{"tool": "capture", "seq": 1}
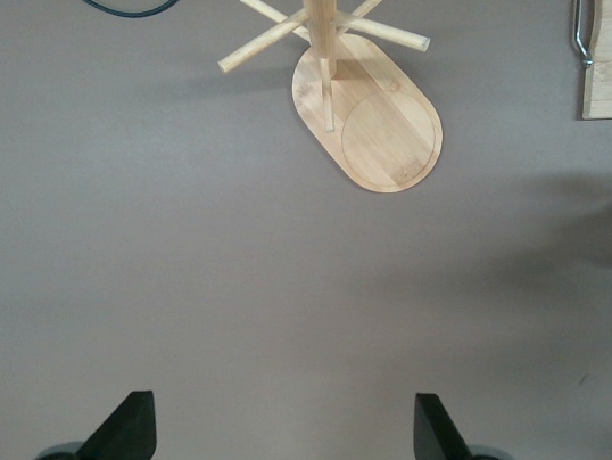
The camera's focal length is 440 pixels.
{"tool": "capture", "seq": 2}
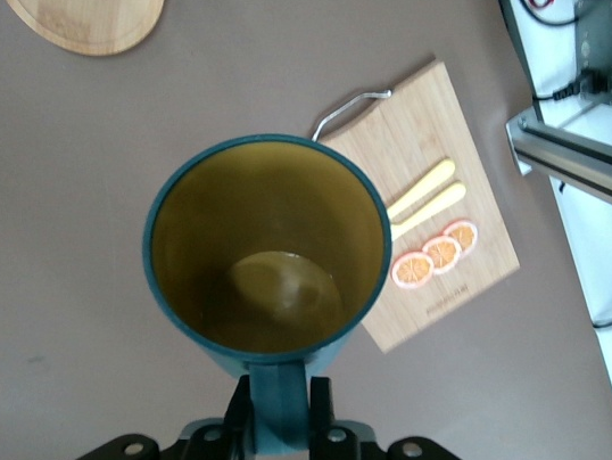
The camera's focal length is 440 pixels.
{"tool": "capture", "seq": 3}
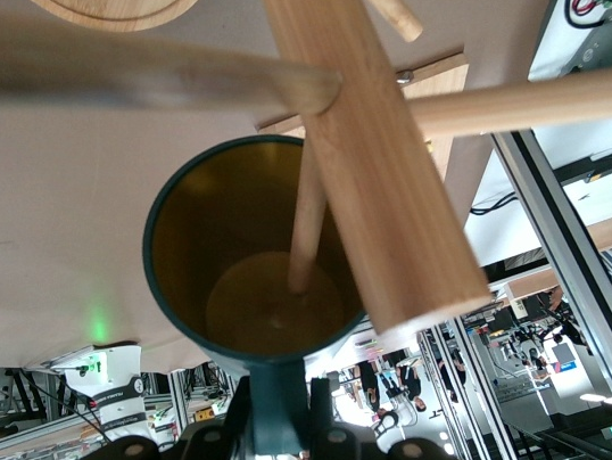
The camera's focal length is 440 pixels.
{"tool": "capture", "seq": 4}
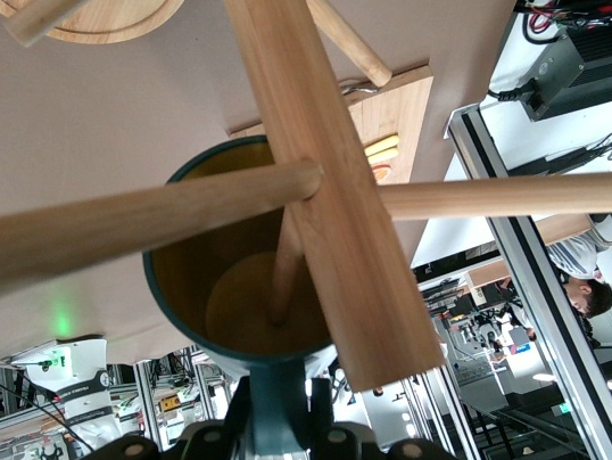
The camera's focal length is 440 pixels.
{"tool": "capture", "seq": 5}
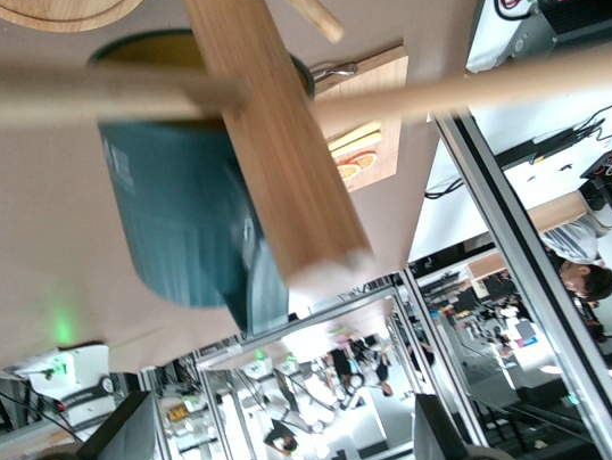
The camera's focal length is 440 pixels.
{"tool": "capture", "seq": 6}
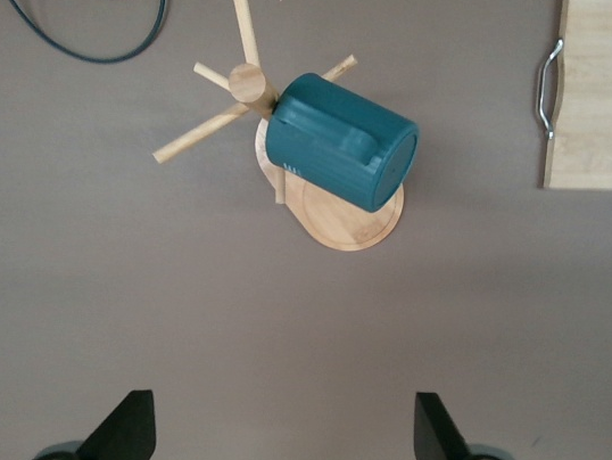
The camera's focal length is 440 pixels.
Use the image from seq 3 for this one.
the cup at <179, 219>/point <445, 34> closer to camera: the cup at <179, 219>
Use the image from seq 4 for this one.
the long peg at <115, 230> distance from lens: 62 mm
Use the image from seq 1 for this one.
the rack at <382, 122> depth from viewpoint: 568 mm
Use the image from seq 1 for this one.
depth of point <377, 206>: 592 mm
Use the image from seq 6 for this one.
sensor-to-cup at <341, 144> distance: 306 mm
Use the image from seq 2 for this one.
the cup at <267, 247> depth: 222 mm
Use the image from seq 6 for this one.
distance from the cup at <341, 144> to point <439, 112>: 304 mm
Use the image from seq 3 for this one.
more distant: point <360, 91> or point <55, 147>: point <55, 147>
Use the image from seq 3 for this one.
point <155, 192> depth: 560 mm
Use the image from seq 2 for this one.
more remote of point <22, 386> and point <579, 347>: point <579, 347>
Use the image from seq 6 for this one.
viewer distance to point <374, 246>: 584 mm
